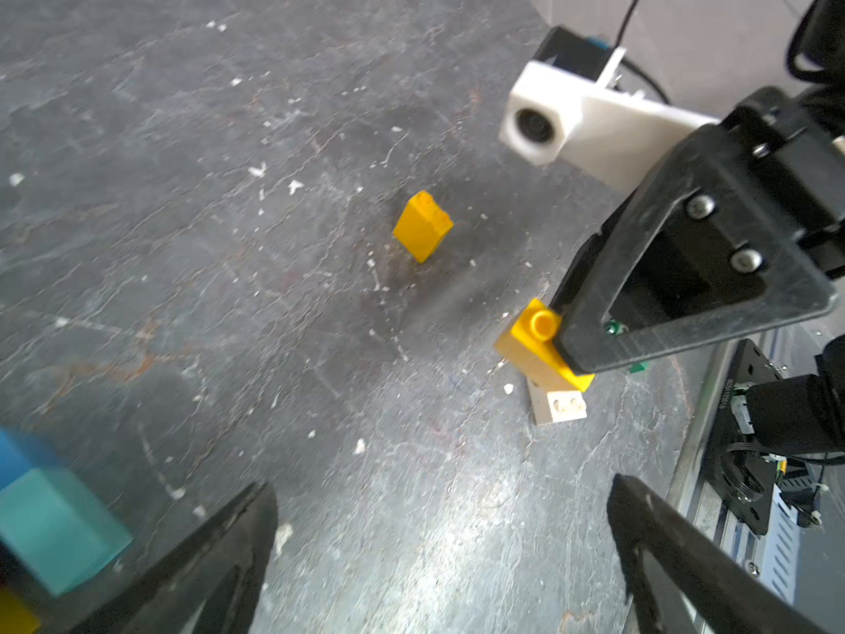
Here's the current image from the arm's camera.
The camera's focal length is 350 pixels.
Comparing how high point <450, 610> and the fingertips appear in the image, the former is lower.
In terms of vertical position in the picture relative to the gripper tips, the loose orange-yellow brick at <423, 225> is further up.
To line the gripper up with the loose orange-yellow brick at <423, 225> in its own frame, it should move 1.4 cm to the left and 2.3 cm up.
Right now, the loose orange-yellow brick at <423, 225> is 17.6 cm from the gripper tips.
